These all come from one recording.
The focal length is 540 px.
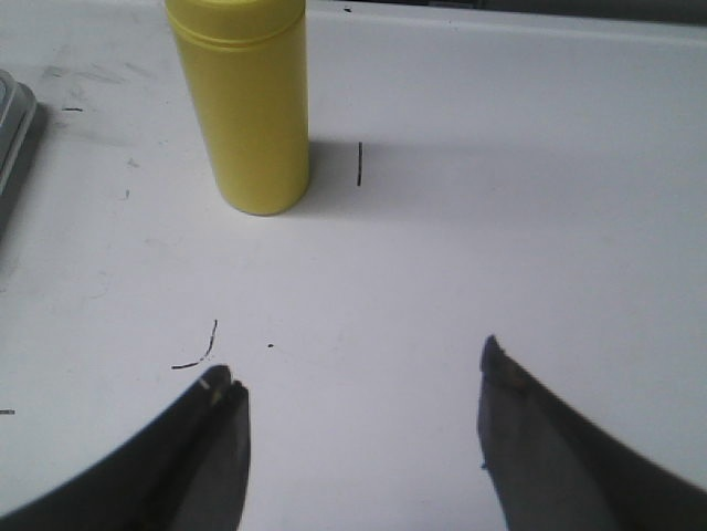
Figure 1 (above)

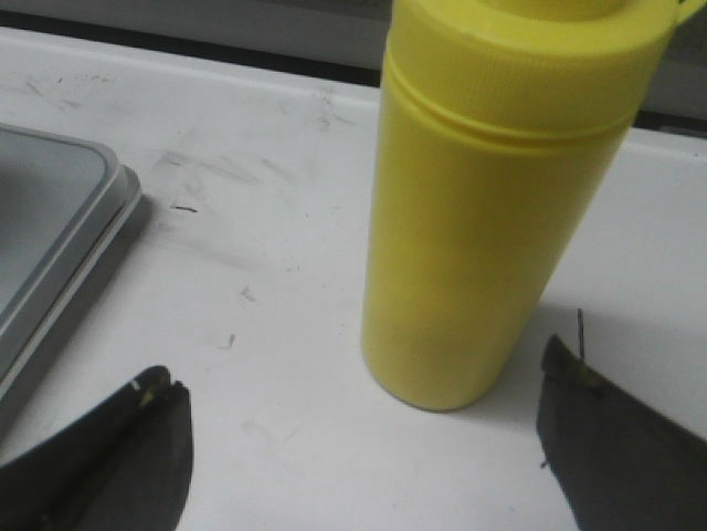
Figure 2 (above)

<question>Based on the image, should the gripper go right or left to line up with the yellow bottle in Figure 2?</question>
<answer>right</answer>
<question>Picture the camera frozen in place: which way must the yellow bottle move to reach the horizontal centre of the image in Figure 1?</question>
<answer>right</answer>
